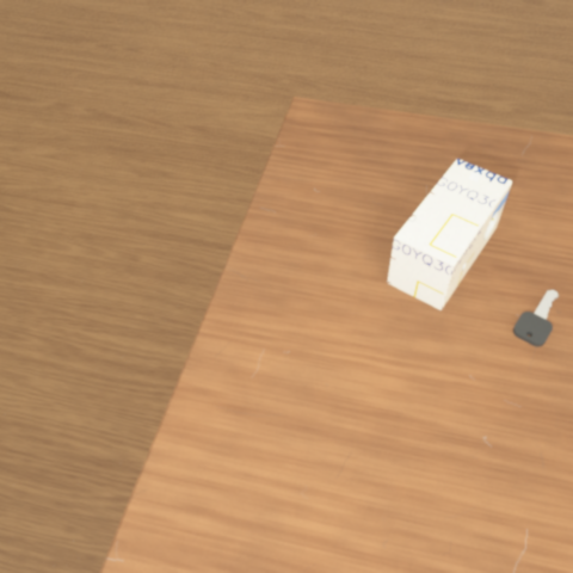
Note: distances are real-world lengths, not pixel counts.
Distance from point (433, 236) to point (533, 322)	88mm
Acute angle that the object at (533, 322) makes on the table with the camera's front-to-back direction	40 deg
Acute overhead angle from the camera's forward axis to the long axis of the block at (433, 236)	38 deg
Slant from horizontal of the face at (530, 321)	0 deg
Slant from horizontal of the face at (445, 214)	0 deg
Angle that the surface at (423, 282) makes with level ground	90 deg
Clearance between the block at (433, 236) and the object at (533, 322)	46mm
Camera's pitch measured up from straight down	38 deg
